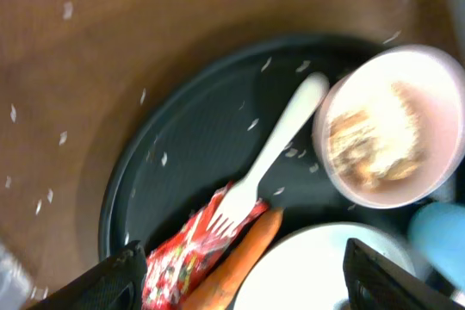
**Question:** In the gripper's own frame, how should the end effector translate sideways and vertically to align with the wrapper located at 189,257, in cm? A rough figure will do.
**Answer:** left by 5, down by 12

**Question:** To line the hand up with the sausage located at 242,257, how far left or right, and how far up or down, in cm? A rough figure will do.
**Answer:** left by 0, down by 11

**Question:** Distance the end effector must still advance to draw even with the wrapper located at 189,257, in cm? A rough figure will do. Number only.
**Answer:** 11

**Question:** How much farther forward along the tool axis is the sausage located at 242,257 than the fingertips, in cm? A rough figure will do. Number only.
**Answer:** 11

